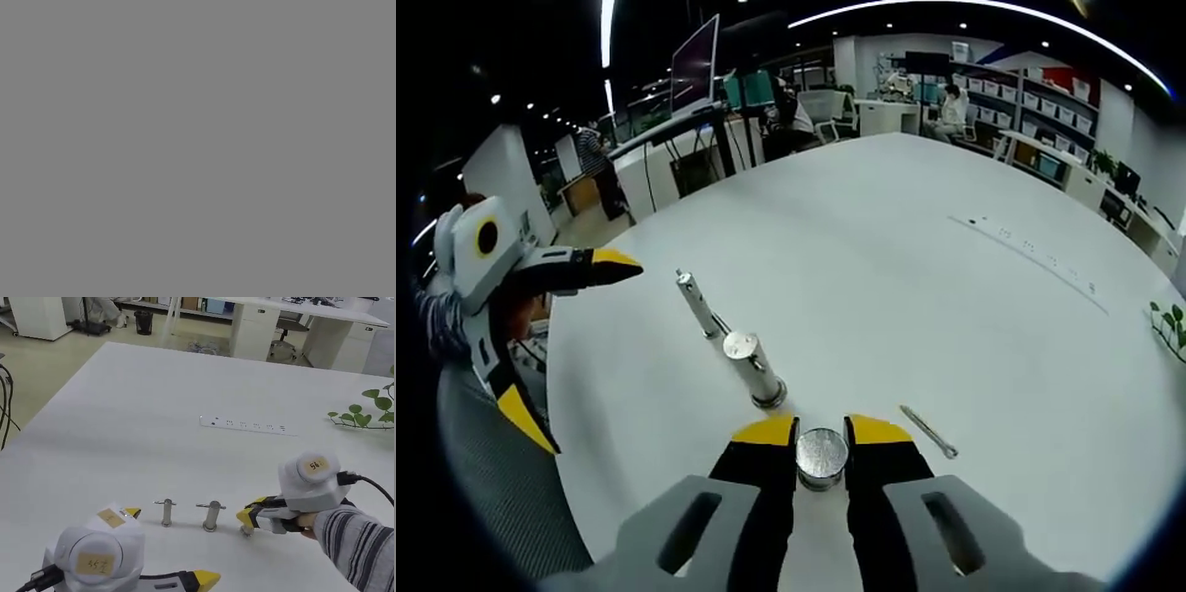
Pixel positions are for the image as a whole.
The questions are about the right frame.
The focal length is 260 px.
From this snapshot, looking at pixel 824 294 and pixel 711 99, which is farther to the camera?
pixel 711 99

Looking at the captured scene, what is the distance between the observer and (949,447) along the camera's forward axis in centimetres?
13.3

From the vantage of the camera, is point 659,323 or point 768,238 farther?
point 768,238

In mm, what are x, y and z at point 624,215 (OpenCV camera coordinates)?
(-2288, -1084, 2587)

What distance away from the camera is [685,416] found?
16.7 centimetres

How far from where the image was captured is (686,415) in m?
0.168

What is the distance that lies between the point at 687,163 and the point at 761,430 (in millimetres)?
2640

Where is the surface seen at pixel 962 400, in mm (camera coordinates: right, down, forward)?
(112, 72, 155)

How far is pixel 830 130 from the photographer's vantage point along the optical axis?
6.953 ft

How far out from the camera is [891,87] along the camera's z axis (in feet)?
10.182

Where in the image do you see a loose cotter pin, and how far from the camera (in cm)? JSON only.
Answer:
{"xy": [929, 429], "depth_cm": 14.5}

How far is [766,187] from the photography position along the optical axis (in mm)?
450

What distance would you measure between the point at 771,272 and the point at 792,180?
277mm

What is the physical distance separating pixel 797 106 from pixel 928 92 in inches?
85.58

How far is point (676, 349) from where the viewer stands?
0.696 ft

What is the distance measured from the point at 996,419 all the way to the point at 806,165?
576mm

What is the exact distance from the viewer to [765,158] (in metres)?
2.004

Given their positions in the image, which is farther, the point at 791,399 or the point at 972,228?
the point at 972,228
